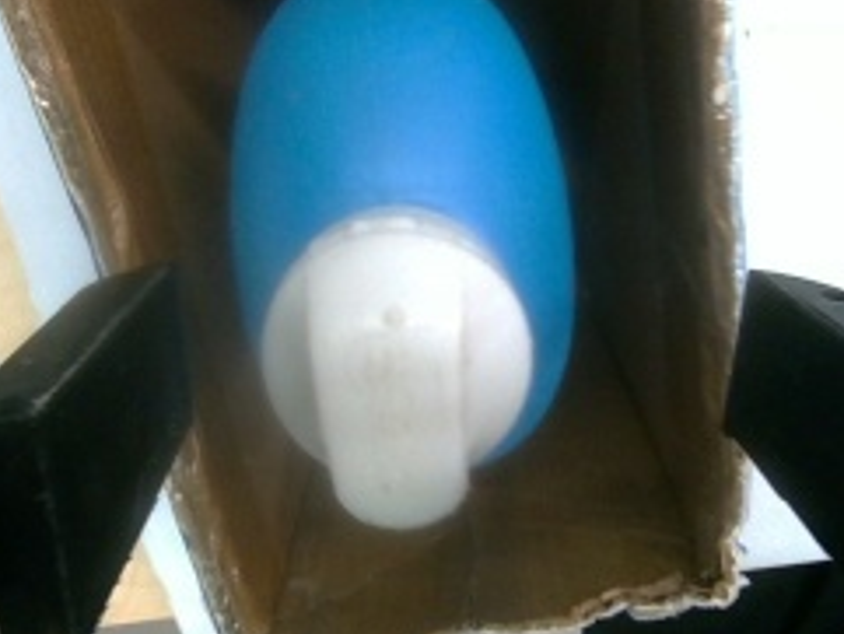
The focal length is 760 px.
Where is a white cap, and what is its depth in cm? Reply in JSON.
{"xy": [393, 327], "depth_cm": 8.2}
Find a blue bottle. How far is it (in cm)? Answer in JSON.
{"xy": [400, 190], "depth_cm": 10.0}
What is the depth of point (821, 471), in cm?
8.2
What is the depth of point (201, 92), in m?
0.17
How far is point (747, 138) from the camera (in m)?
0.27
